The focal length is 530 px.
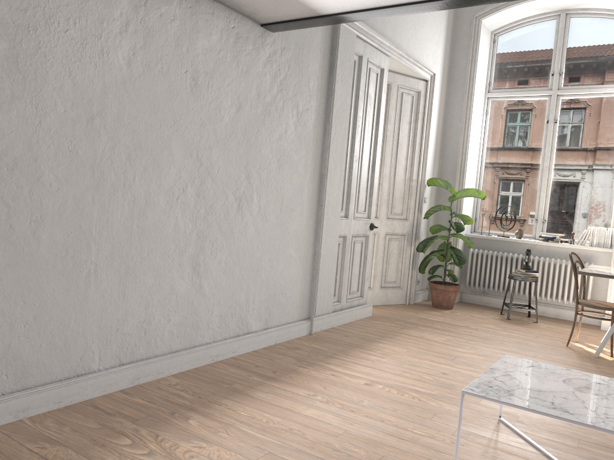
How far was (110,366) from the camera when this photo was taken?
3.11 m

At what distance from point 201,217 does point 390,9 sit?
5.95 feet

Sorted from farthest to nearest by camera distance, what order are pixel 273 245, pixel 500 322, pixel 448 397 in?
pixel 500 322 > pixel 273 245 > pixel 448 397

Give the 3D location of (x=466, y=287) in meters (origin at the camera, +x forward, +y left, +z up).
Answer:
(7.18, -2.15, -0.72)

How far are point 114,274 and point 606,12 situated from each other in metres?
6.62

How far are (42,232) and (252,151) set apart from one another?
1.69 meters

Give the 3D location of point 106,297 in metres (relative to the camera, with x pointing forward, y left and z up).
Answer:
(3.04, 1.14, -0.36)

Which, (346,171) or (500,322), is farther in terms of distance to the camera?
(500,322)

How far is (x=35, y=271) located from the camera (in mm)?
2673

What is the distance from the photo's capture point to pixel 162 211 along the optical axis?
331 cm

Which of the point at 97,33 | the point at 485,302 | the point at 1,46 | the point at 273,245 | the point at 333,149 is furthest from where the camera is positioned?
the point at 485,302

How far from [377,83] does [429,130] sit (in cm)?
141

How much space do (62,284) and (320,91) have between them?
9.06 feet

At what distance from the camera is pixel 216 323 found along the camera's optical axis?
3828 millimetres

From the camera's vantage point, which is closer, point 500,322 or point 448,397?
point 448,397

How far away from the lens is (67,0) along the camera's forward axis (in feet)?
8.73

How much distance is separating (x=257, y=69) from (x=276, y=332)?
2094 mm

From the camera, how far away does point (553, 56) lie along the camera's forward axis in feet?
22.6

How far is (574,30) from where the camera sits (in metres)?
6.78

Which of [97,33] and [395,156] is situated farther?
[395,156]

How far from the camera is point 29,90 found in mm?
2552

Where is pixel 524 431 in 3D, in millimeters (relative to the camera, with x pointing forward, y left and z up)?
(3036, -1245, -1126)

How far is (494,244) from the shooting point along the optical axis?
7121 mm
